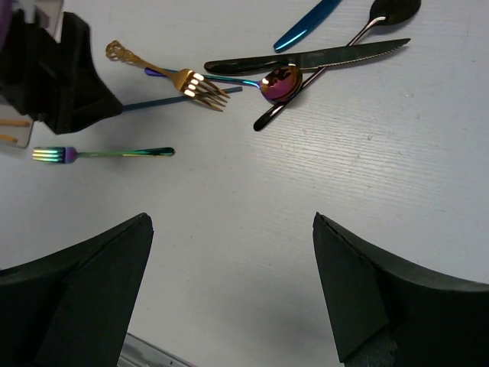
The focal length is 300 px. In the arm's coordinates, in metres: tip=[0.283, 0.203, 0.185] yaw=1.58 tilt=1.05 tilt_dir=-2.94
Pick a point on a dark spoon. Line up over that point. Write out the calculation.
Dark spoon: at (386, 11)
Spot straight below the gripper: (289, 224)
Gap right in the picture: about 0.101 m
Gap up in the picture: about 0.211 m
Picture right, in the arm's axes = (cos(yaw), sin(yaw)) = (cos(1.58), sin(1.58)) = (-0.009, 1.000)
Picture up, in the arm's axes = (-sin(yaw), cos(yaw)) = (-1.000, -0.009)
Move = gap right * picture right + gap up * picture up = 0.101 * (-0.009, 1.000) + 0.211 * (-1.000, -0.009) = (-0.212, 0.099) m
Target = tip + move = (0.283, 0.203) + (-0.212, 0.099) = (0.071, 0.302) m
Distance to move = sqrt((-0.212)^2 + 0.099^2) = 0.234 m
Lined up before the move (within 0.02 m)? 0.234 >= 0.02, so no
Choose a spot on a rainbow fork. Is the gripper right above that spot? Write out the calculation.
Rainbow fork: at (51, 154)
Spot straight below the gripper: (289, 224)
Gap right in the picture: about -0.330 m
Gap up in the picture: about 0.093 m
Picture right, in the arm's axes = (cos(yaw), sin(yaw)) = (cos(1.58), sin(1.58)) = (-0.009, 1.000)
Picture up, in the arm's axes = (-sin(yaw), cos(yaw)) = (-1.000, -0.009)
Move = gap right * picture right + gap up * picture up = -0.330 * (-0.009, 1.000) + 0.093 * (-1.000, -0.009) = (-0.090, -0.331) m
Target = tip + move = (0.283, 0.203) + (-0.090, -0.331) = (0.193, -0.128) m
Distance to move = sqrt((-0.090)^2 + (-0.331)^2) = 0.343 m
Lined up (within 0.02 m)? 0.343 >= 0.02, so no
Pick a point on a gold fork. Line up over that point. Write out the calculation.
Gold fork: at (189, 82)
Spot straight below the gripper: (289, 224)
Gap right in the picture: about -0.110 m
Gap up in the picture: about 0.160 m
Picture right, in the arm's axes = (cos(yaw), sin(yaw)) = (cos(1.58), sin(1.58)) = (-0.009, 1.000)
Picture up, in the arm's axes = (-sin(yaw), cos(yaw)) = (-1.000, -0.009)
Move = gap right * picture right + gap up * picture up = -0.110 * (-0.009, 1.000) + 0.160 * (-1.000, -0.009) = (-0.159, -0.111) m
Target = tip + move = (0.283, 0.203) + (-0.159, -0.111) = (0.124, 0.092) m
Distance to move = sqrt((-0.159)^2 + (-0.111)^2) = 0.194 m
Lined up before the move (within 0.02 m)? 0.194 >= 0.02, so no
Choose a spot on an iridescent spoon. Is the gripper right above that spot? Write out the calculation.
Iridescent spoon: at (280, 84)
Spot straight below the gripper: (289, 224)
Gap right in the picture: about -0.003 m
Gap up in the picture: about 0.142 m
Picture right, in the arm's axes = (cos(yaw), sin(yaw)) = (cos(1.58), sin(1.58)) = (-0.009, 1.000)
Picture up, in the arm's axes = (-sin(yaw), cos(yaw)) = (-1.000, -0.009)
Move = gap right * picture right + gap up * picture up = -0.003 * (-0.009, 1.000) + 0.142 * (-1.000, -0.009) = (-0.142, -0.004) m
Target = tip + move = (0.283, 0.203) + (-0.142, -0.004) = (0.141, 0.199) m
Distance to move = sqrt((-0.142)^2 + (-0.004)^2) = 0.142 m
Lined up (within 0.02 m)? 0.142 >= 0.02, so no
